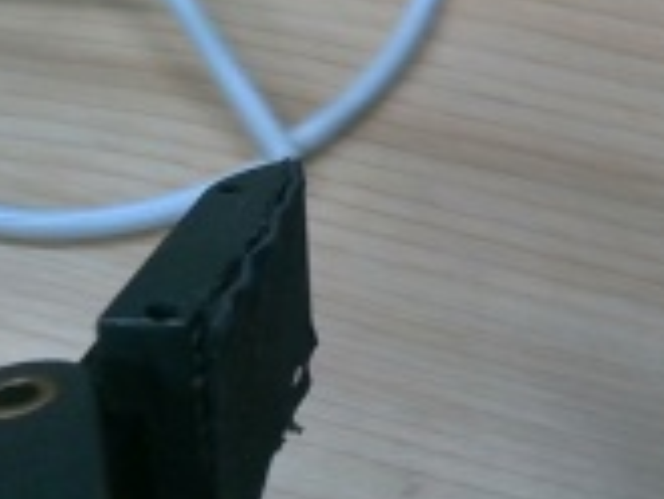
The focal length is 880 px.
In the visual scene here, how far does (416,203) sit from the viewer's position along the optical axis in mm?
161

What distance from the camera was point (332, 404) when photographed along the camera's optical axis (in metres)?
0.14

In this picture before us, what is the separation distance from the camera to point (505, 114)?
167mm

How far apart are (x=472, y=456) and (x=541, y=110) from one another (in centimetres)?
6.8

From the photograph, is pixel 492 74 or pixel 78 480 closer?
pixel 78 480

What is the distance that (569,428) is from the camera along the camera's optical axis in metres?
0.14

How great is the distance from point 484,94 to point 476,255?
3.6 cm

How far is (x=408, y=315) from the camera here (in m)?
0.15

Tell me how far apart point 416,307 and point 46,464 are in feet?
0.31

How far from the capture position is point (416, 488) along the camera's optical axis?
13.6 cm

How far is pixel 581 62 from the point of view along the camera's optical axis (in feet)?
0.56

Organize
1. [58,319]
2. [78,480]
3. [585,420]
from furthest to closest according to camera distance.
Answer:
[58,319], [585,420], [78,480]

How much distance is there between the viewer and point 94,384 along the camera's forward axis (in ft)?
0.23

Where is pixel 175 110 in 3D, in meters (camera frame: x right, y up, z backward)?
(-0.031, 0.028, -0.183)

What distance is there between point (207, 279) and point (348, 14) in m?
0.12

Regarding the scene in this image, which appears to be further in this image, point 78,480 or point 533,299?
point 533,299

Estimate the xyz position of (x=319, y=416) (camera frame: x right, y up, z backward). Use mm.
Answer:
(-1, -26, -145)

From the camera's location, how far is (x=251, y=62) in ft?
0.61

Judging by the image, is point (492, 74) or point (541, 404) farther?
point (492, 74)

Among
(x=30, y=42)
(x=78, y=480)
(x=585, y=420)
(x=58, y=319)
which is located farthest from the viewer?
(x=30, y=42)

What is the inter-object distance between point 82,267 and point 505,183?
0.08 m

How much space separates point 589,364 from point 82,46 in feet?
0.42

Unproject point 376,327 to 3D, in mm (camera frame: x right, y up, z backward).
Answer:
(8, -13, -150)
